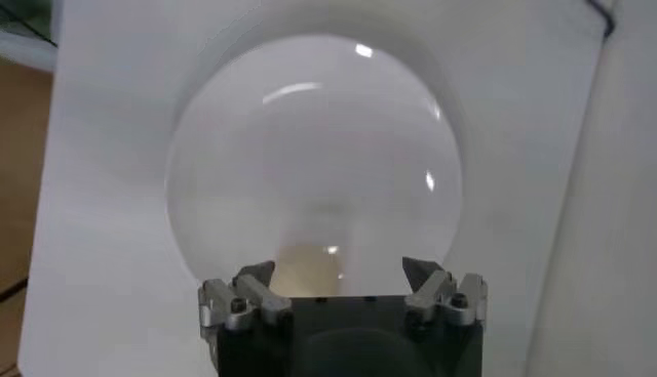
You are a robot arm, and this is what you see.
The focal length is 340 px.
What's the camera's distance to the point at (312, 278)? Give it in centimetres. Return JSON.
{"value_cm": 38.5}
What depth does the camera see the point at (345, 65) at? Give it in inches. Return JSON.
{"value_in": 14.0}
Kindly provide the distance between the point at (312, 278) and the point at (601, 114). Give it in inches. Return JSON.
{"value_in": 16.2}
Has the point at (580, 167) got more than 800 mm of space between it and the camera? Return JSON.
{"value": false}
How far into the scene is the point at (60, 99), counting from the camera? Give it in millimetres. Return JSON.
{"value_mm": 329}
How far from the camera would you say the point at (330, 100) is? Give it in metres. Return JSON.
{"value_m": 0.365}
